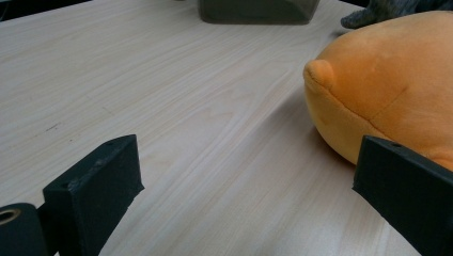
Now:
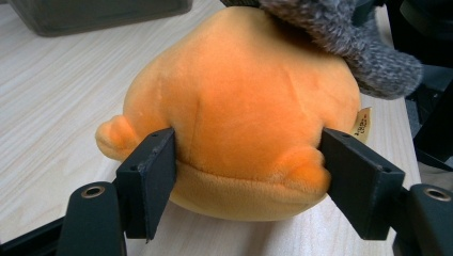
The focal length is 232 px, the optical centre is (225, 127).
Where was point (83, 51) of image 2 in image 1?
[234, 35]
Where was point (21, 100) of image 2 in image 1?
[199, 55]
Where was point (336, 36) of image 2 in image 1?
out of view
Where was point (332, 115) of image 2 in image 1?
out of view
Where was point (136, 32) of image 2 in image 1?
[269, 30]
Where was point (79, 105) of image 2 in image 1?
[235, 64]
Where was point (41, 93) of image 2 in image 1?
[210, 53]
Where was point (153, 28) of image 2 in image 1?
[281, 30]
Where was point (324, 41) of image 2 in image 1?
out of view
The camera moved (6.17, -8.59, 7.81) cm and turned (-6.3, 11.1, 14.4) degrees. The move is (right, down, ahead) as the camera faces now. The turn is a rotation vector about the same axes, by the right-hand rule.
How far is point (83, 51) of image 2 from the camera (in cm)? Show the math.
Match in image 1: (234, 35)
Lens distortion: small
With the camera's turn undone = (234, 35) rotated by (6.3, -11.1, -14.4) degrees = (160, 8)
Disparity in x = 160 - 83 = 77 px
Pixels from centre = 160 - 225 = -65 px
Depth = (focal length * move right - pixels from centre * move ahead) / disparity = (232 * 6.17 - (-65) * 7.81) / 77 = (1431.44 - (-507.65)) / 77 = 1939.09 / 77 = 25.2 cm
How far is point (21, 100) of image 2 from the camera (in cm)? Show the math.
Match in image 1: (199, 55)
Lens distortion: small
With the camera's turn undone = (199, 55) rotated by (6.3, -11.1, -14.4) degrees = (128, 37)
Disparity in x = 128 - 21 = 107 px
Pixels from centre = 128 - 225 = -97 px
Depth = (focal length * move right - pixels from centre * move ahead) / disparity = (232 * 6.17 - (-97) * 7.81) / 107 = (1431.44 - (-757.57)) / 107 = 2189.01 / 107 = 20.5 cm
